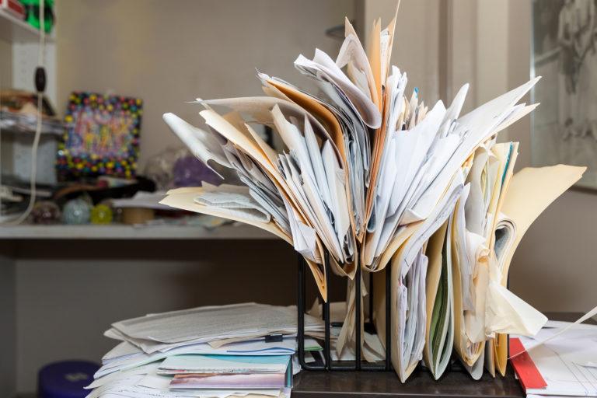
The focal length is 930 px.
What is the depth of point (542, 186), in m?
1.14
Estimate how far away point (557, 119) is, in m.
1.66
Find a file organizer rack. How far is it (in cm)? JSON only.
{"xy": [357, 322], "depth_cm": 114.5}
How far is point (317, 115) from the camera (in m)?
1.11
